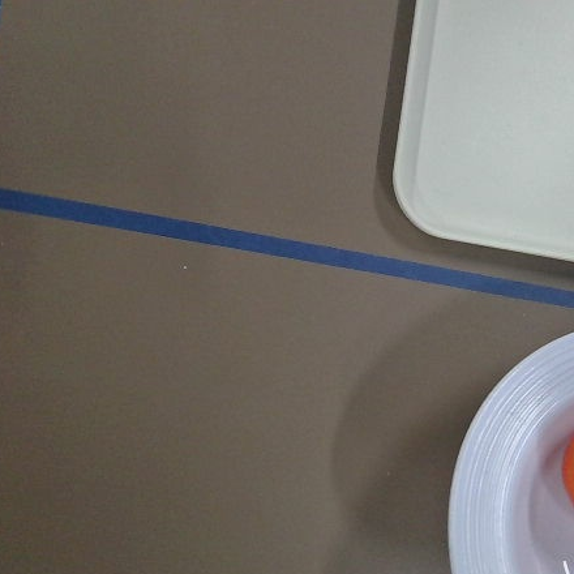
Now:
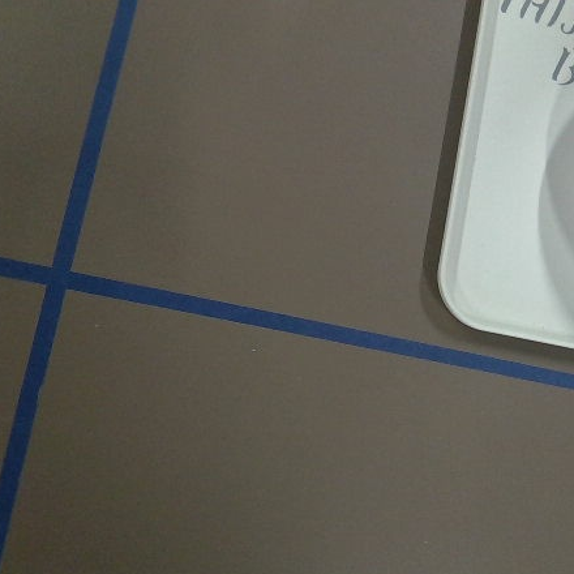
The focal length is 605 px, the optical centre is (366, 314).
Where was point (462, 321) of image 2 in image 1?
[423, 229]
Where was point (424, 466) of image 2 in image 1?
[385, 392]
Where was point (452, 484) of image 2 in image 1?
[417, 411]
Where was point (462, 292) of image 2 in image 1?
[423, 199]
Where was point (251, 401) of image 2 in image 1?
[185, 324]
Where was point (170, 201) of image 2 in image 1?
[80, 99]
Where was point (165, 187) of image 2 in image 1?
[73, 83]
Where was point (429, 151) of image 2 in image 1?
[381, 37]
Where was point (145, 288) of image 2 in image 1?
[56, 201]
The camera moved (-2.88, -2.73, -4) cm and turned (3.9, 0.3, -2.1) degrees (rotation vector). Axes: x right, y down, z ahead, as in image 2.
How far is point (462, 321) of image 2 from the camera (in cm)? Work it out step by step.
In image 1: (423, 229)
Lens distortion: small
Corrected for the turn = (423, 229) rotated by (-3.9, -0.3, 2.1) degrees = (422, 273)
Parallax in y = 273 - 321 = -48 px
Pixels from centre = 273 - 314 = -41 px
Depth = (focal length * move down - pixels from centre * move ahead) / parallax = (605 * (-2.73) - (-41) * (-4)) / (-48) = (-1651.65 - 164) / (-48) = -1815.65 / (-48) = 37.8 cm
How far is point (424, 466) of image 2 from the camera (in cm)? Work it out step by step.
In image 1: (385, 392)
Lens distortion: small
Corrected for the turn = (385, 392) rotated by (-3.9, -0.3, 2.1) degrees = (378, 435)
Parallax in x = 378 - 424 = -46 px
Pixels from centre = 378 - 366 = 12 px
Depth = (focal length * move right - pixels from centre * move ahead) / parallax = (605 * (-2.88) - 12 * (-4)) / (-46) = (-1742.4 - (-48)) / (-46) = -1694.4 / (-46) = 36.8 cm
